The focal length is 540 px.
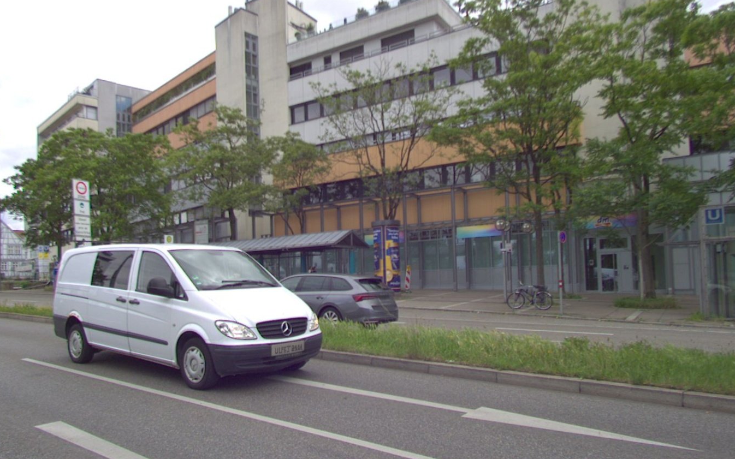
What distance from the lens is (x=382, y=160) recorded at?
3387 cm

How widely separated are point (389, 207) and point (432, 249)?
18.7 feet

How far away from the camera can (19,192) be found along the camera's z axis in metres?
38.1

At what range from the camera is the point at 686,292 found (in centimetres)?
3039

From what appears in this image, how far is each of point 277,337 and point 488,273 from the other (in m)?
29.8

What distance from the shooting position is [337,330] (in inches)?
394

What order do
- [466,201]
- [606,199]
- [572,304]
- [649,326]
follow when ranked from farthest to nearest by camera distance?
[466,201]
[572,304]
[606,199]
[649,326]

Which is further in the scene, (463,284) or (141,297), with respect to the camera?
(463,284)

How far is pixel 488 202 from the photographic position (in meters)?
36.2

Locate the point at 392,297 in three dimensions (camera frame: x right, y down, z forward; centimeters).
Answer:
(53, 143, 1181)

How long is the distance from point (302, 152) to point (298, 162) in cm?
676

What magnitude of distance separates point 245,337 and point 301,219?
3015 centimetres

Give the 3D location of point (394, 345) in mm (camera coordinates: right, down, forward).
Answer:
(422, 1777, 8575)

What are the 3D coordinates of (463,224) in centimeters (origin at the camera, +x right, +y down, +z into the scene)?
(633, -28, 3700)

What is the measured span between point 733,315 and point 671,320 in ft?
5.97

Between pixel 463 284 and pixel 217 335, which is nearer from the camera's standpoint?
pixel 217 335

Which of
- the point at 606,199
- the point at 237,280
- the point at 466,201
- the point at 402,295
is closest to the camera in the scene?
the point at 237,280

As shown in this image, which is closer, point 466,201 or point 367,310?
point 367,310

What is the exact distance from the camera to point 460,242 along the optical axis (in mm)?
37358

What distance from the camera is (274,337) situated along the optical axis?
7.61 metres

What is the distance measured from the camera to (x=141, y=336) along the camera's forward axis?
7184mm

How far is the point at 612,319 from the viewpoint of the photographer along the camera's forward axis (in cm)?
1844

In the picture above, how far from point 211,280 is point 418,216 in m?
31.1
